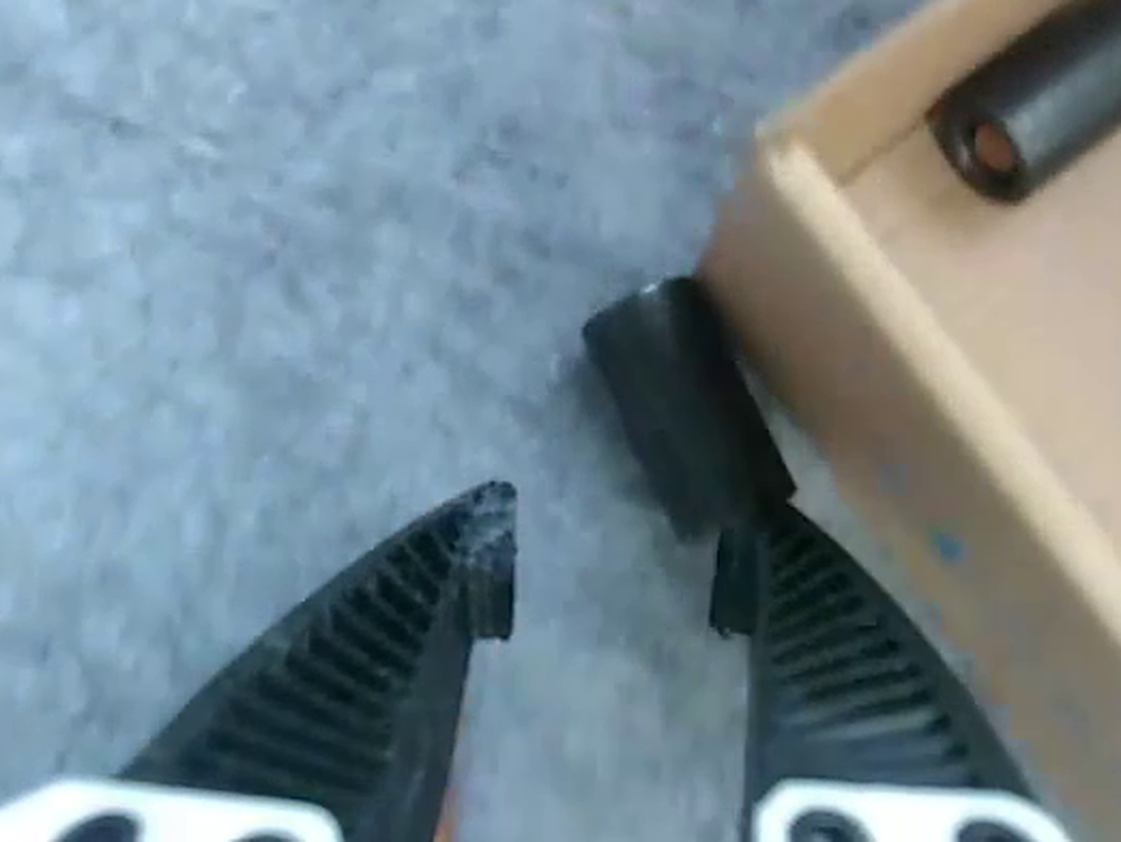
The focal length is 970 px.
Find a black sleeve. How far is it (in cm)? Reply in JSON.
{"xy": [679, 407], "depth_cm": 13.1}
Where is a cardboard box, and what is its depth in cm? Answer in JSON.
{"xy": [995, 434], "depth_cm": 9.2}
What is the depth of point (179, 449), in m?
0.141
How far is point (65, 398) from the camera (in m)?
0.142
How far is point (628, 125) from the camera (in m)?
0.153
